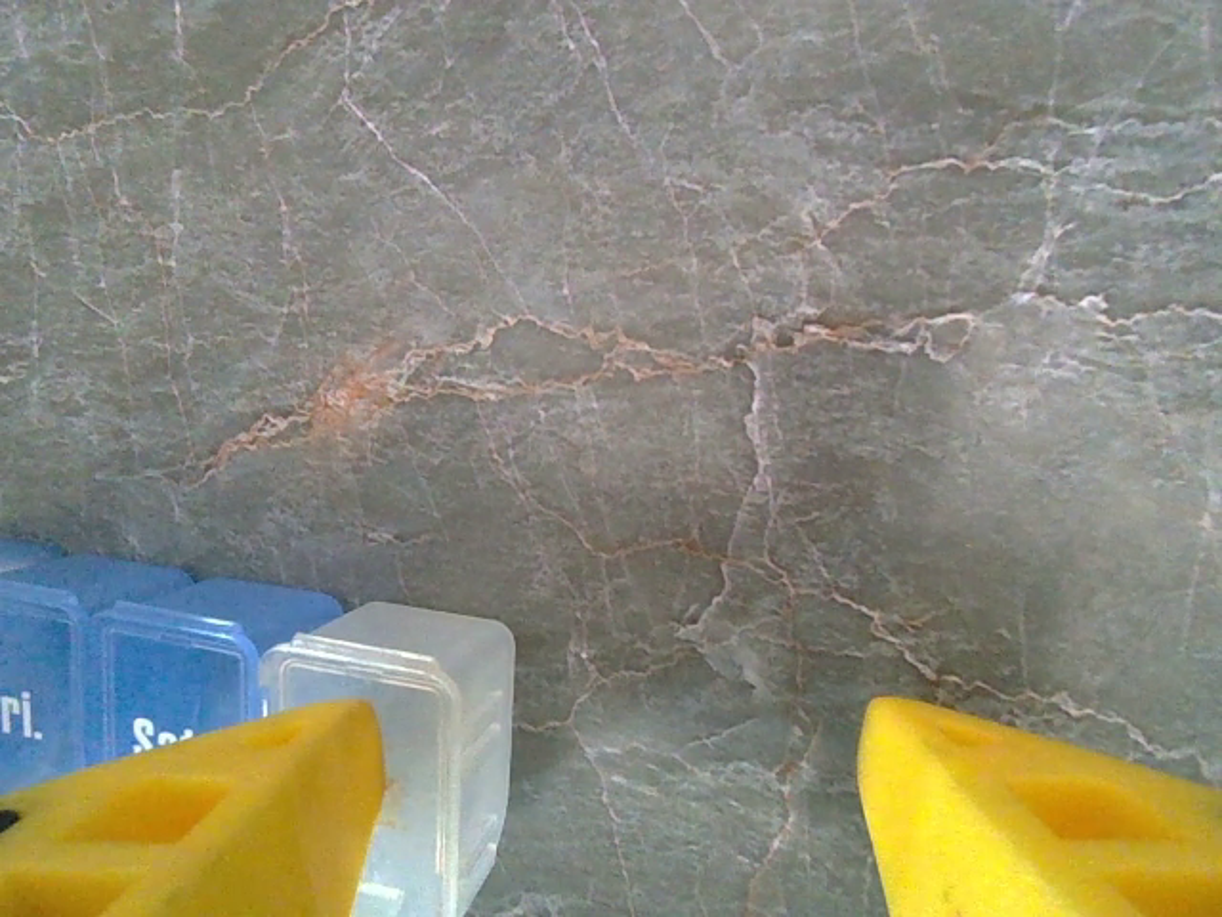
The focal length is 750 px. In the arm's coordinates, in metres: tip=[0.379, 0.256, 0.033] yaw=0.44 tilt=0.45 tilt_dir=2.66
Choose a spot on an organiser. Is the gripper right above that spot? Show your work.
Organiser: pixel (434, 673)
Spot straight below the gripper: (650, 687)
Gap right in the image ≈ -0.023 m
Gap up in the image ≈ 0.008 m
Image right, in the arm's axes = (cos(yaw), sin(yaw)) = (cos(0.44), sin(0.44)) = (0.905, 0.426)
Image up, in the arm's axes = (-sin(yaw), cos(yaw)) = (-0.426, 0.905)
Move = gap right · image right + gap up · image up = -0.023 · (0.905, 0.426) + 0.008 · (-0.426, 0.905) = (-0.024, -0.003) m
Target = tip + move = (0.379, 0.256) + (-0.024, -0.003) = (0.355, 0.253) m
Length of the move = √((-0.024)² + (-0.003)²) = 0.024 m
Lined up (within 0.02 m)? 0.024 ≥ 0.02, so no
